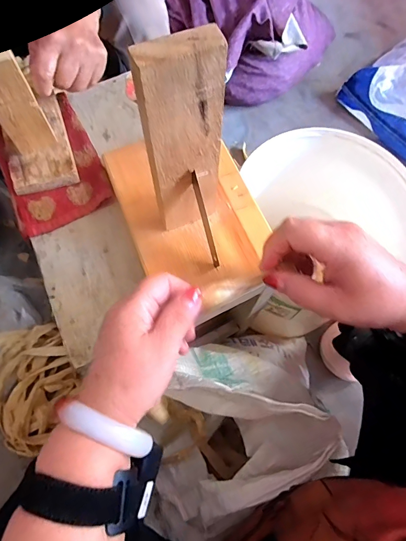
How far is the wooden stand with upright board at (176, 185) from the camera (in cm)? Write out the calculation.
Endpoints: (150, 42), (213, 309)
True size ≈ 23.4 cm
Size in pixels = √((213 − 150)² + (309 − 42)²) = 274 px
Focal length ≈ 370 px
Depth = focal length × true size ÷ size in pixels = 370 × 23.4 ÷ 274 = 31.6 cm
